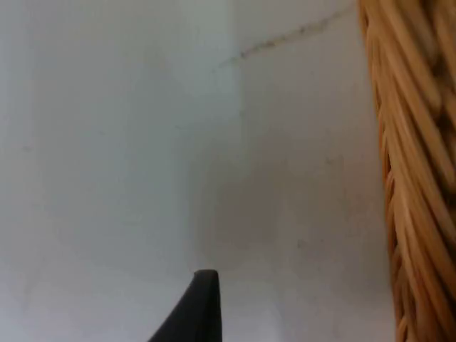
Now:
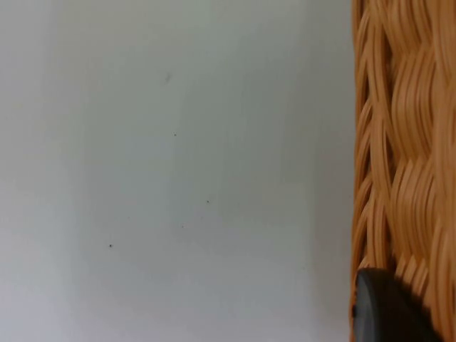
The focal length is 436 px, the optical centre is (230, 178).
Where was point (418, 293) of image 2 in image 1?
moved
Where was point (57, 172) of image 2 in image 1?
out of view
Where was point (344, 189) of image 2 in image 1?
out of view
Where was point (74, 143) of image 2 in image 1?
out of view
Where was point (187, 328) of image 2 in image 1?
out of view
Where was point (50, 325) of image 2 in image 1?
out of view
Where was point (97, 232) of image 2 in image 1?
out of view
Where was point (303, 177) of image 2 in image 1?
out of view
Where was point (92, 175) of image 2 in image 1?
out of view
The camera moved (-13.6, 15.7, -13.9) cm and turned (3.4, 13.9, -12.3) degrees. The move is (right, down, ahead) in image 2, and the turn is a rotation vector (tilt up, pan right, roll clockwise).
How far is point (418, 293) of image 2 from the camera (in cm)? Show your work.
Match in image 1: it moved, so can't triangulate
Depth ≈ 11.9 cm
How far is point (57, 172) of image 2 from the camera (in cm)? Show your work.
Match in image 1: out of view, so can't triangulate
Depth ≈ 22.0 cm
